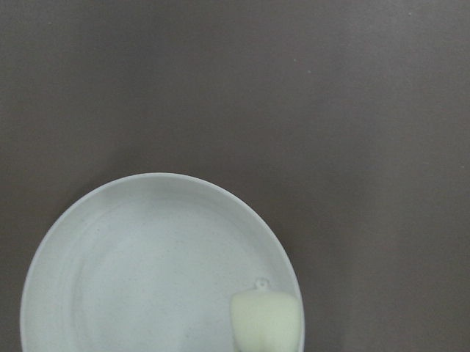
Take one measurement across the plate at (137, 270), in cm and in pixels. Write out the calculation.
True size ≈ 18.3 cm
Edge pixels: (31, 262), (289, 262)
Size in pixels = 289 − 31 = 258 px
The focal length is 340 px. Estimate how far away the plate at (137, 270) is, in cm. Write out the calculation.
Depth = focal length × true size ÷ size in pixels = 340 × 18.3 ÷ 258 = 24.1 cm
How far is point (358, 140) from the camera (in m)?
0.255
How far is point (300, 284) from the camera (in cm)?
24.9
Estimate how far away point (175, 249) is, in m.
0.258
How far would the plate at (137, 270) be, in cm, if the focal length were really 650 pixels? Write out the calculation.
Depth = focal length × true size ÷ size in pixels = 650 × 18.3 ÷ 258 = 46.1 cm
